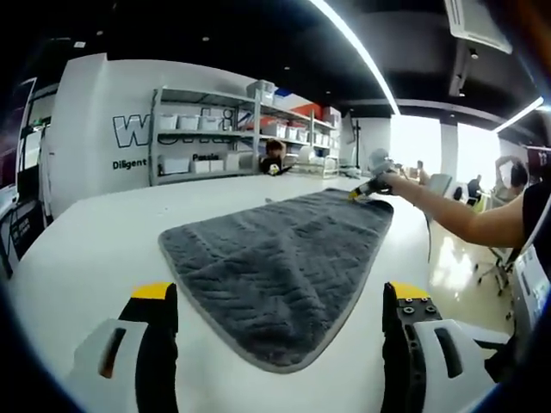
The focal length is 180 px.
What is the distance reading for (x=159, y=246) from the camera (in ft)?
0.840

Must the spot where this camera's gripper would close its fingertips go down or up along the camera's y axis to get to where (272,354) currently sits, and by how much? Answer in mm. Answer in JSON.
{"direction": "down", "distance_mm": 63}

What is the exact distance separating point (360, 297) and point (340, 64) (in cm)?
409.4

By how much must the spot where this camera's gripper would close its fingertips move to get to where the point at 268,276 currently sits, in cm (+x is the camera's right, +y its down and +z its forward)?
(-1.0, 3.4, 8.1)

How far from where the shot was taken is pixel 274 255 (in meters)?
0.250

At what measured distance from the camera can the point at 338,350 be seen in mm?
107

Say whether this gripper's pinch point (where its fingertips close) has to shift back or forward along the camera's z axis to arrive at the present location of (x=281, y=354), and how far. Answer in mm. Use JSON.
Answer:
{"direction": "back", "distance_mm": 19}

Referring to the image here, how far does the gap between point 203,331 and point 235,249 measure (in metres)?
0.150

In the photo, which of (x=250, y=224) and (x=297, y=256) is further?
(x=250, y=224)

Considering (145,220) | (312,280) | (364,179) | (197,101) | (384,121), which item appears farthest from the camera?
(384,121)

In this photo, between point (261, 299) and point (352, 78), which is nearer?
point (261, 299)

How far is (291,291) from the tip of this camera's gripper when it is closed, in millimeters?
72

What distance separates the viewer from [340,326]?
0.439 ft

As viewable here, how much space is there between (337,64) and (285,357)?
4.146 meters

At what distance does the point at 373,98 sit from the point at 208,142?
15.615ft

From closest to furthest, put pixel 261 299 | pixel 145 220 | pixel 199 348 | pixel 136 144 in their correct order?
pixel 199 348 → pixel 261 299 → pixel 145 220 → pixel 136 144

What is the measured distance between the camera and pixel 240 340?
0.383ft

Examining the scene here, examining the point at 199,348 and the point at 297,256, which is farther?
the point at 297,256

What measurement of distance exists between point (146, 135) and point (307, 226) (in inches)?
106.22

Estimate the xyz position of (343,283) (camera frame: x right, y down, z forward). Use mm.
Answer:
(77, 93, 193)

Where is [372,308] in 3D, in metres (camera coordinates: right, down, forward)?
(0.098, 0.108, 0.150)

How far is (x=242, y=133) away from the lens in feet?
8.179

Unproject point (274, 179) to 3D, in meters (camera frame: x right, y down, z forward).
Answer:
(-0.031, -0.172, 1.195)

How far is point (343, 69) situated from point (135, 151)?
4.133 metres

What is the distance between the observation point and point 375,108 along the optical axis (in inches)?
194.78

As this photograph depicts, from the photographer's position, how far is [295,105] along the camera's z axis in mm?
4208

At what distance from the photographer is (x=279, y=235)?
1.012 feet
